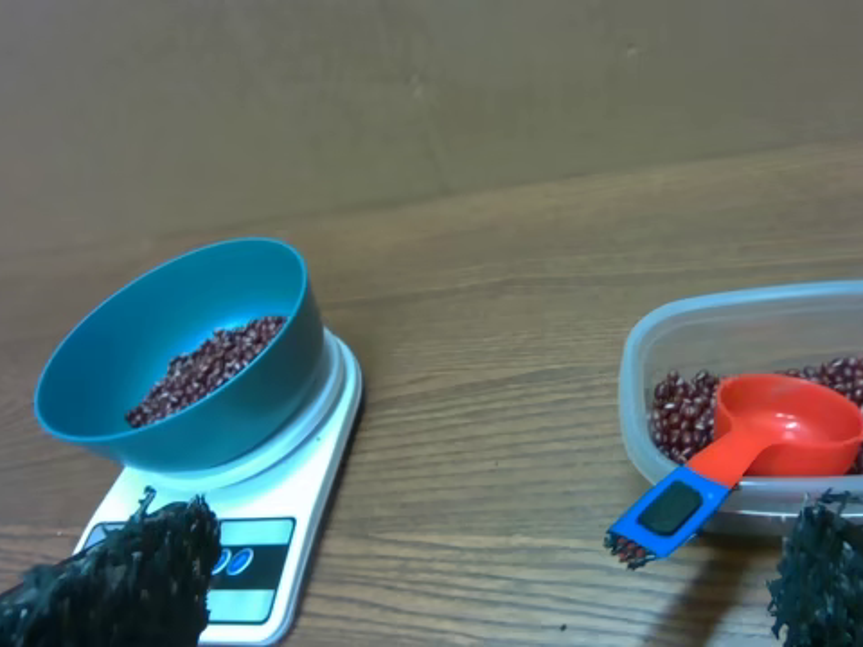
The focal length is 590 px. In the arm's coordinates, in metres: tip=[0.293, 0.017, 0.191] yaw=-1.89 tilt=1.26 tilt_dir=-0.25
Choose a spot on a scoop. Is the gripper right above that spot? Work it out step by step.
Scoop: pixel (802, 423)
Going straight down, the gripper lands: below the picture
Offset right in the picture ~ 0.112 m
Offset up in the picture ~ 0.132 m
Picture right, in the arm's axes = (cos(yaw), sin(yaw)) = (cos(-1.89), sin(-1.89)) = (-0.314, -0.949)
Picture up, in the arm's axes = (-sin(yaw), cos(yaw)) = (0.949, -0.314)
Move = offset right * picture right + offset up * picture up = 0.112 * (-0.314, -0.949) + 0.132 * (0.949, -0.314) = (0.090, -0.148) m
Goal = tip + move = (0.293, 0.017) + (0.090, -0.148) = (0.383, -0.131) m
Distance to move = sqrt(0.090**2 + (-0.148)**2) = 0.173 m
Lined up (within 0.02 m)? 0.173 >= 0.02, so no
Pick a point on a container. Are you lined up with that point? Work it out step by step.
Container: pixel (786, 326)
Going straight down, the gripper lands: below the picture
Offset right in the picture ~ 0.117 m
Offset up in the picture ~ 0.176 m
Picture right, in the arm's axes = (cos(yaw), sin(yaw)) = (cos(-1.89), sin(-1.89)) = (-0.314, -0.949)
Picture up, in the arm's axes = (-sin(yaw), cos(yaw)) = (0.949, -0.314)
Move = offset right * picture right + offset up * picture up = 0.117 * (-0.314, -0.949) + 0.176 * (0.949, -0.314) = (0.130, -0.166) m
Goal = tip + move = (0.293, 0.017) + (0.130, -0.166) = (0.423, -0.149) m
Distance to move = sqrt(0.130**2 + (-0.166)**2) = 0.211 m
Lined up (within 0.02 m)? 0.211 >= 0.02, so no
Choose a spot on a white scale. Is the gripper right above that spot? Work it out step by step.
White scale: pixel (266, 491)
Going straight down, the gripper lands: below the picture
Offset right in the picture ~ -0.186 m
Offset up in the picture ~ 0.138 m
Picture right, in the arm's axes = (cos(yaw), sin(yaw)) = (cos(-1.89), sin(-1.89)) = (-0.314, -0.949)
Picture up, in the arm's axes = (-sin(yaw), cos(yaw)) = (0.949, -0.314)
Move = offset right * picture right + offset up * picture up = -0.186 * (-0.314, -0.949) + 0.138 * (0.949, -0.314) = (0.189, 0.133) m
Goal = tip + move = (0.293, 0.017) + (0.189, 0.133) = (0.482, 0.150) m
Distance to move = sqrt(0.189**2 + 0.133**2) = 0.231 m
Lined up (within 0.02 m)? 0.231 >= 0.02, so no
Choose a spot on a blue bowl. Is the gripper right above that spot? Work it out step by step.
Blue bowl: pixel (234, 281)
Going straight down, the gripper lands: below the picture
Offset right in the picture ~ -0.230 m
Offset up in the picture ~ 0.281 m
Picture right, in the arm's axes = (cos(yaw), sin(yaw)) = (cos(-1.89), sin(-1.89)) = (-0.314, -0.949)
Picture up, in the arm's axes = (-sin(yaw), cos(yaw)) = (0.949, -0.314)
Move = offset right * picture right + offset up * picture up = -0.230 * (-0.314, -0.949) + 0.281 * (0.949, -0.314) = (0.339, 0.130) m
Goal = tip + move = (0.293, 0.017) + (0.339, 0.130) = (0.632, 0.147) m
Distance to move = sqrt(0.339**2 + 0.130**2) = 0.363 m
Lined up (within 0.02 m)? 0.363 >= 0.02, so no
